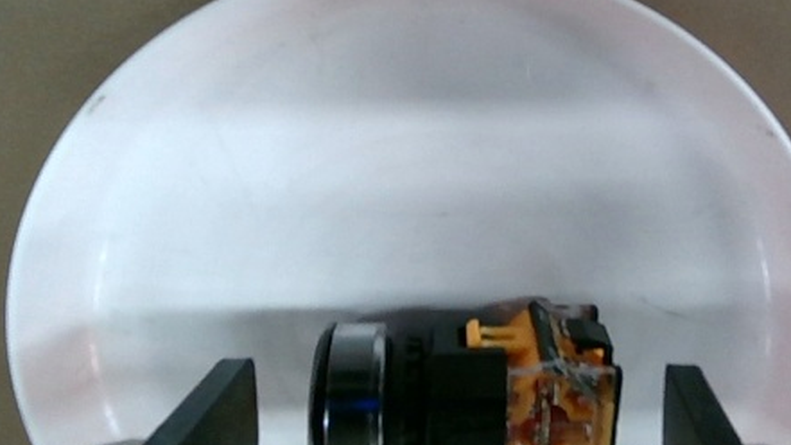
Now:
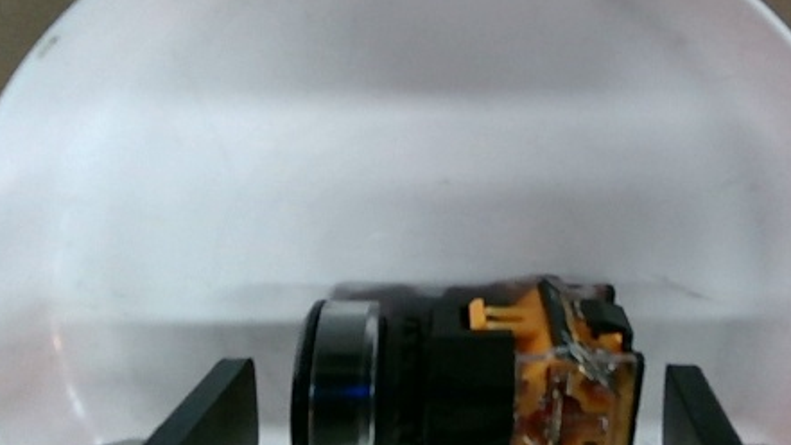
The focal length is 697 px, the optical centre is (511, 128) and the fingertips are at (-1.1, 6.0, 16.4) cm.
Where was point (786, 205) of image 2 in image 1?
[749, 232]
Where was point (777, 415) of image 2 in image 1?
[750, 416]
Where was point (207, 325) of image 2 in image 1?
[228, 345]
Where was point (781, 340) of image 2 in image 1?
[750, 349]
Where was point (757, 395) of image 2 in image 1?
[732, 397]
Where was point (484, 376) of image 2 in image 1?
[480, 388]
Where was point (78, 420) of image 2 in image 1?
[113, 435]
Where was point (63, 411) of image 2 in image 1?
[100, 427]
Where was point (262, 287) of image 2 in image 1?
[279, 311]
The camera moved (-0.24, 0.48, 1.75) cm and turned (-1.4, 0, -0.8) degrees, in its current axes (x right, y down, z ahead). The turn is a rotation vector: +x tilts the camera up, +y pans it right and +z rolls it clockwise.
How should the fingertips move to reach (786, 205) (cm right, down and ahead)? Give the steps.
Match in image 1: (749, 232)
Lens distortion: small
Corrected for the turn = (749, 232) rotated by (1.4, 0, 0.8) degrees = (747, 218)
Shift in x = 747 - 786 = -39 px
Pixels from centre = 747 - 511 = 236 px
Depth = (focal length × move right - pixels from centre × move ahead) / shift = (697 × (-0.24) - 236 × 1.75) / (-39) = (-167.28 - 413) / (-39) = -580.28 / (-39) = 14.9 cm
Right of the camera = (x - centre x) × depth / focal length = (786 - 511) × 14.9 / 697 = 5.9 cm
Down from the camera = (y - centre y) × depth / focal length = (205 - 128) × 14.9 / 697 = 1.6 cm
Offset = (right, down, depth) - fingertips = (5.9, 1.6, 14.9) - (-1.1, 6.0, 16.4) = (7.0, -4.4, -1.5) cm
Between the fingers? no
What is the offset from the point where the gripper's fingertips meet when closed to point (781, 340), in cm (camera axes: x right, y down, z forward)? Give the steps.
Match in image 1: (750, 349)
Lens distortion: small
Corrected for the turn = (750, 349) rotated by (1.4, 0, 0.8) degrees = (745, 334)
Shift in x = 745 - 781 = -36 px
Pixels from centre = 745 - 511 = 234 px
Depth = (focal length × move right - pixels from centre × move ahead) / shift = (697 × (-0.24) - 234 × 1.75) / (-36) = (-167.28 - 409.5) / (-36) = -576.78 / (-36) = 16.0 cm
Right of the camera = (x - centre x) × depth / focal length = (781 - 511) × 16.0 / 697 = 6.2 cm
Down from the camera = (y - centre y) × depth / focal length = (340 - 128) × 16.0 / 697 = 4.9 cm
Offset = (right, down, depth) - fingertips = (6.2, 4.9, 16.0) - (-1.1, 6.0, 16.4) = (7.3, -1.1, -0.4) cm
Between the fingers? no
